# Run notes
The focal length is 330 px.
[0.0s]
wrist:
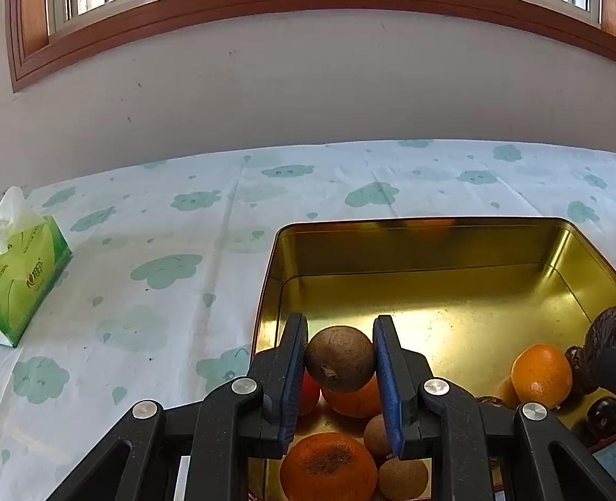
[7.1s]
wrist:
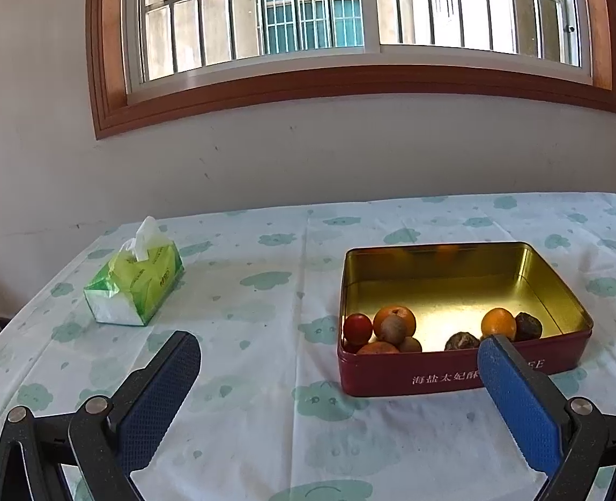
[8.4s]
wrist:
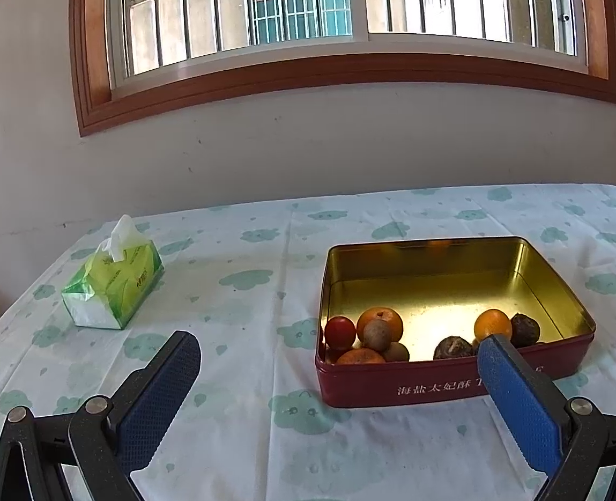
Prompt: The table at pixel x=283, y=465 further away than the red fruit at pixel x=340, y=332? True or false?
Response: false

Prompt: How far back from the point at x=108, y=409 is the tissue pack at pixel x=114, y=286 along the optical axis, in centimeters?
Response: 28.4 centimetres

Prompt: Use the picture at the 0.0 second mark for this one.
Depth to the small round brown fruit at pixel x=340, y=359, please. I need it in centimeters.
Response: 10.5 centimetres

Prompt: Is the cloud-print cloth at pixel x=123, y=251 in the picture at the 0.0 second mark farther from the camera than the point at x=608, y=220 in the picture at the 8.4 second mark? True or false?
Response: false

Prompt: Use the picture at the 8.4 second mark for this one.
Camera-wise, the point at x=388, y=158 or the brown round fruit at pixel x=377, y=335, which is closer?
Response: the brown round fruit at pixel x=377, y=335

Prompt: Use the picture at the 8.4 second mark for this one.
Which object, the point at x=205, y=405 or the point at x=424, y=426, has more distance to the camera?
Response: the point at x=205, y=405

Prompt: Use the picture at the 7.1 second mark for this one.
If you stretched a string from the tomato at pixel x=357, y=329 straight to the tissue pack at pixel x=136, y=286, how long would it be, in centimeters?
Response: 27.3 centimetres

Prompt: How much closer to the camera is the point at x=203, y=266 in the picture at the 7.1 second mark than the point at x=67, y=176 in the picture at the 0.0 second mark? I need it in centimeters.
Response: 12.0 centimetres

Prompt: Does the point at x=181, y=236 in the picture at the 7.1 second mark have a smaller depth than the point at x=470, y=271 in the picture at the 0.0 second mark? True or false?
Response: false

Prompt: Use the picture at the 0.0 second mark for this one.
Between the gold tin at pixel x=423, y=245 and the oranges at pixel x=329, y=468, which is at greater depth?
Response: the gold tin

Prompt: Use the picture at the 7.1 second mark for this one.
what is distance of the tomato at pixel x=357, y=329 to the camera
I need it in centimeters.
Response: 30.7 centimetres

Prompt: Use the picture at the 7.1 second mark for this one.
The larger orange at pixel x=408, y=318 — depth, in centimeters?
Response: 30.3 centimetres

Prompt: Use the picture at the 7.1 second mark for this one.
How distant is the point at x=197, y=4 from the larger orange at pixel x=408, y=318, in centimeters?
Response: 106.3 centimetres

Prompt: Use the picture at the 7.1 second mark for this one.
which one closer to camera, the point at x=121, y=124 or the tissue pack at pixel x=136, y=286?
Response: the tissue pack at pixel x=136, y=286

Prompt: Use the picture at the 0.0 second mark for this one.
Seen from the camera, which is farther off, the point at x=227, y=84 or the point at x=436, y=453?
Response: the point at x=227, y=84

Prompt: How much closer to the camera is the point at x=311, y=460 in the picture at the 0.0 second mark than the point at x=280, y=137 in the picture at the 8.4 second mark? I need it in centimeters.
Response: 60.1 centimetres

